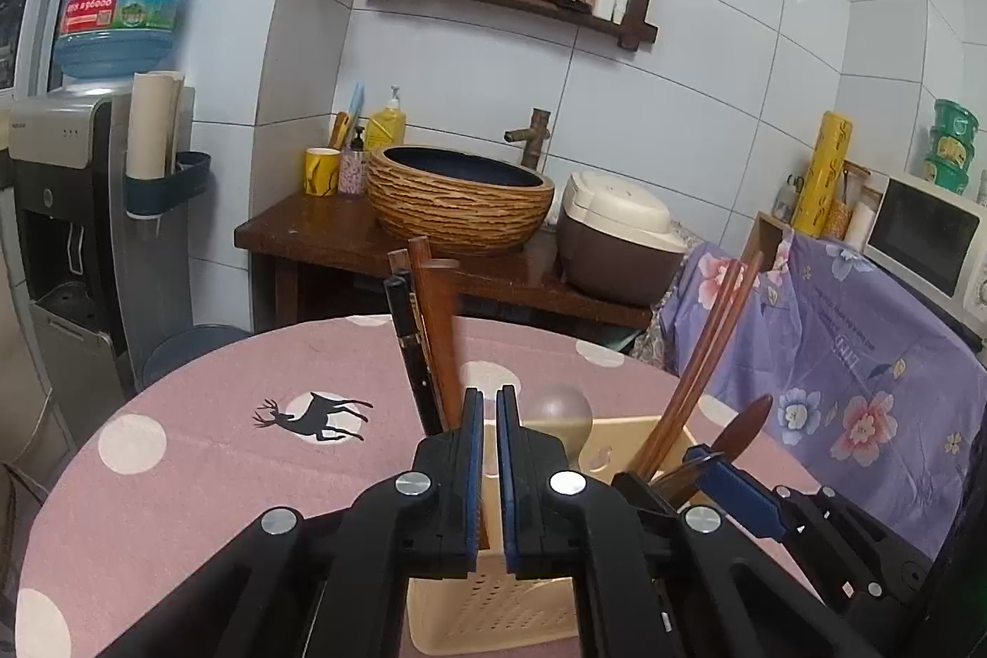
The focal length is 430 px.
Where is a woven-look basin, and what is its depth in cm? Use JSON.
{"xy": [460, 200], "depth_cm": 70.9}
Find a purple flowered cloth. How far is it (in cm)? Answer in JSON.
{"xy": [841, 345], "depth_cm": 72.0}
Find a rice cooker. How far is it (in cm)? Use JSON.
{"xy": [620, 239], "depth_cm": 67.0}
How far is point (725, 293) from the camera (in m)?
0.220
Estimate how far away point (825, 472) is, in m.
0.612
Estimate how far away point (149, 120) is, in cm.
46.0
